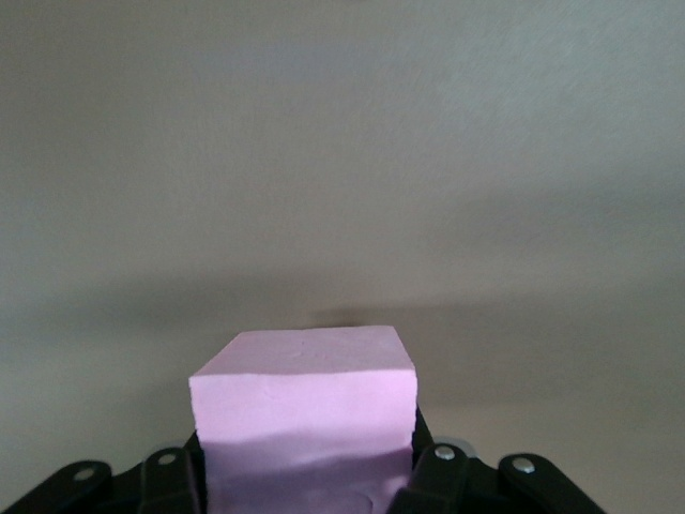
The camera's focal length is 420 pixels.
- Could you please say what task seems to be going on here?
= The gripper seems to be holding or picking up a pink block.
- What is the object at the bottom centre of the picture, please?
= It is a pale pink block with a flat top.
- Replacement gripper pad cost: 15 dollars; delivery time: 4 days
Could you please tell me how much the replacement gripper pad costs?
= The replacement gripper pad costs 15 dollars.
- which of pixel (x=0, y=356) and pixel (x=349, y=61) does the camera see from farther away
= pixel (x=0, y=356)
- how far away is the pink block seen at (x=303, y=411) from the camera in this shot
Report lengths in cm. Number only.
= 11.5
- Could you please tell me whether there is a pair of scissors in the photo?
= No, there are no scissors in the photo.
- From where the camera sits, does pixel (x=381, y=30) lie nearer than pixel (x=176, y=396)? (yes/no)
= Yes.
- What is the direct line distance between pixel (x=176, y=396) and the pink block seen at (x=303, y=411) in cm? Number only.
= 14.5
